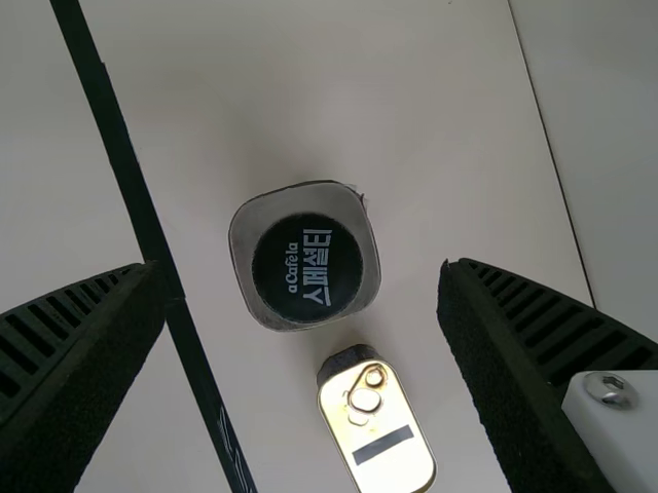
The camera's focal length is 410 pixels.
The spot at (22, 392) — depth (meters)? 0.066 metres
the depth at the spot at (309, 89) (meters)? 0.298 metres
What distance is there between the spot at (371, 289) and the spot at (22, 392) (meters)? 0.135 metres
